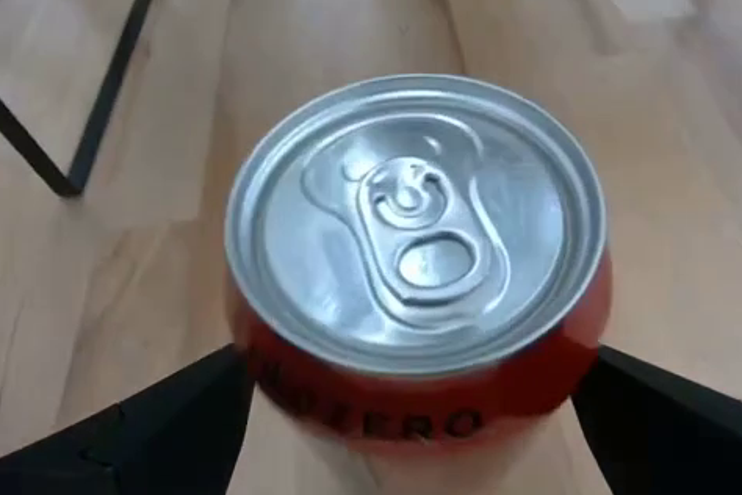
Check whether the width of the can is under 10 centimetres.
A) No
B) Yes
Answer:
B
